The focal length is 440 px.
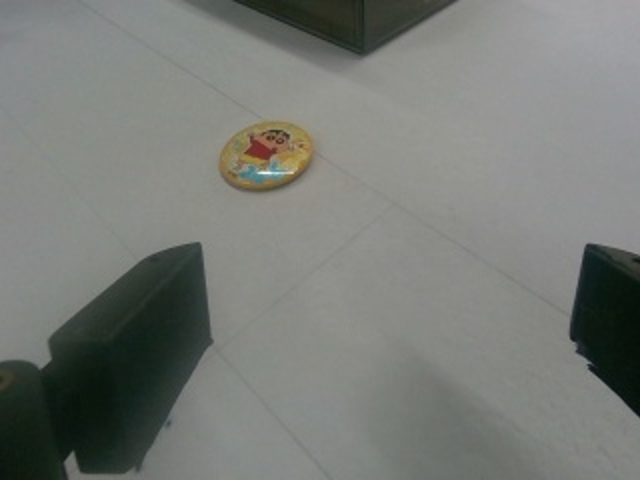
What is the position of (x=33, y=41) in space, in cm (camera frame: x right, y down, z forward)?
(-19.5, -13.6, 30.8)

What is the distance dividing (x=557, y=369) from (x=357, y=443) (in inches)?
2.72

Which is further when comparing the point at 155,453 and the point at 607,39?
the point at 607,39

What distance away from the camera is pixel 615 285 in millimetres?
80

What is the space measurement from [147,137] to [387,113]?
125 millimetres

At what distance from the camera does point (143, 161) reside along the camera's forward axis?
21.8 cm

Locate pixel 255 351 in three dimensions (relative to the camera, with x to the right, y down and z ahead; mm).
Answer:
(-22, 38, 151)

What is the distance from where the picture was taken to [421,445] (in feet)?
0.417

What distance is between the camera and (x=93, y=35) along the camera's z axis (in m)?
0.308

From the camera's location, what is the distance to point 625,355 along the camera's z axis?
0.256 ft

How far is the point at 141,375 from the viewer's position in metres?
0.070

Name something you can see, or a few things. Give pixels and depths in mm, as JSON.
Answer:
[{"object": "badge", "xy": [263, 153], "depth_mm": 203}]

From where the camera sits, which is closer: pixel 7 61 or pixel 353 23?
pixel 353 23

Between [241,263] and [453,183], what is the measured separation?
0.098 metres

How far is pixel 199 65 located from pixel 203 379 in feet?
0.661

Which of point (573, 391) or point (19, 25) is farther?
point (19, 25)

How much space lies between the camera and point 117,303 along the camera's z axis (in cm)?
7.2

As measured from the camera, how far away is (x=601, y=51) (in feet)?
0.806
